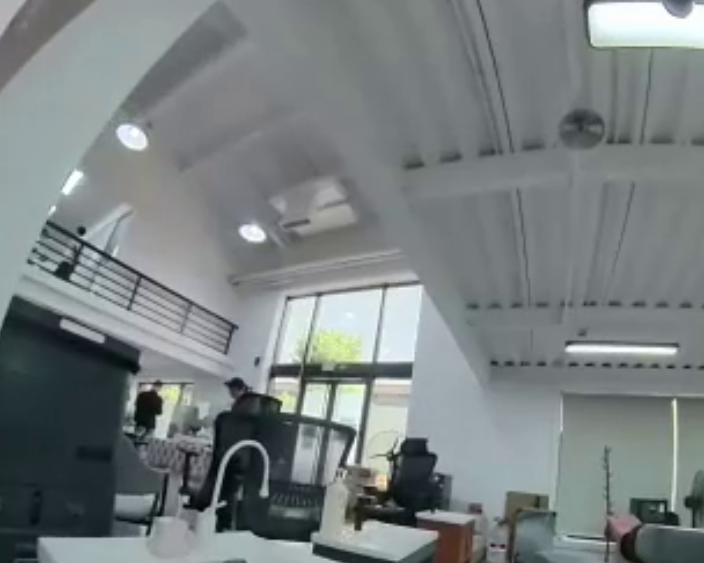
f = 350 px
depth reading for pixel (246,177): 603cm
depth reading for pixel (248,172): 594cm
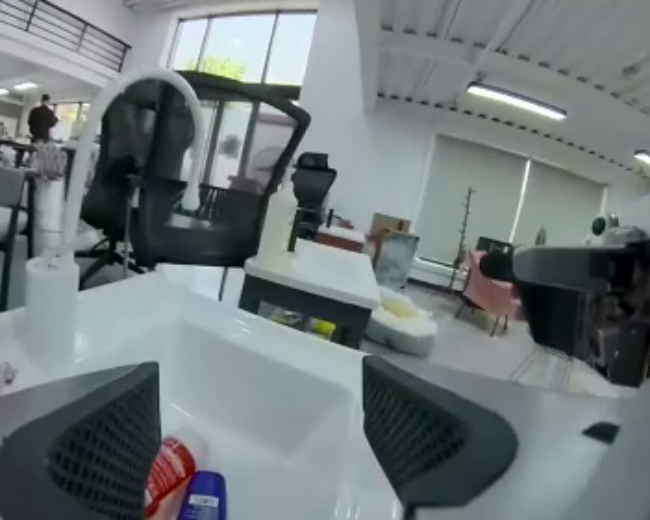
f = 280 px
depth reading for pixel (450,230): 455cm
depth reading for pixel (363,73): 296cm
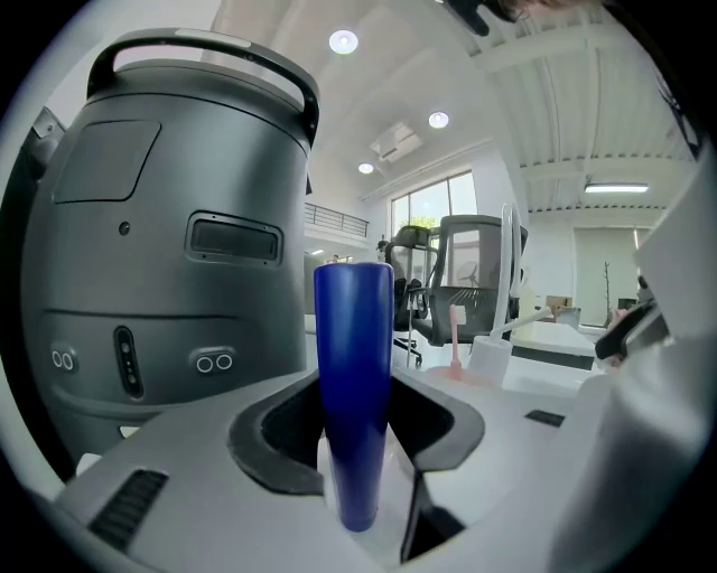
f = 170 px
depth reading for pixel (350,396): 8cm
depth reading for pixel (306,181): 32cm
